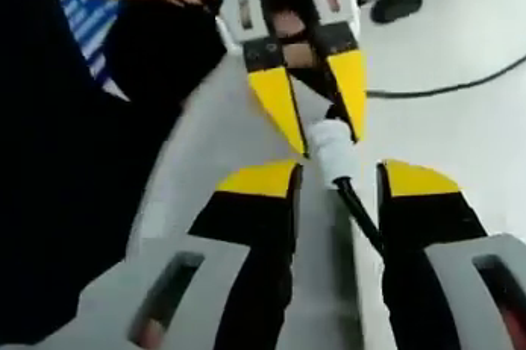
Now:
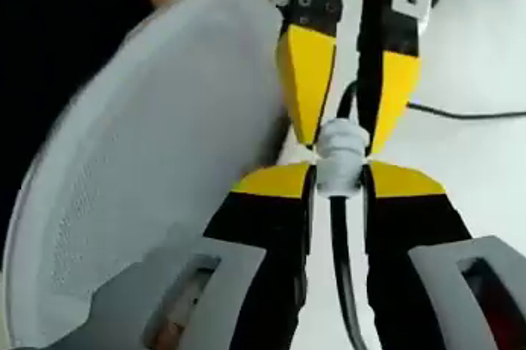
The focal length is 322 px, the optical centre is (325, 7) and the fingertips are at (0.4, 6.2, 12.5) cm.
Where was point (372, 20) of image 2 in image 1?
[314, 41]
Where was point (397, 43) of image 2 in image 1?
[341, 46]
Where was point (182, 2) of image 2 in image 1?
[192, 104]
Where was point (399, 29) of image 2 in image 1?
[336, 36]
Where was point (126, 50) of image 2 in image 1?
[166, 156]
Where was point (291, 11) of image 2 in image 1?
[249, 66]
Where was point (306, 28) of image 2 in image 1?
[259, 70]
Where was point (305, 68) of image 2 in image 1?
[271, 98]
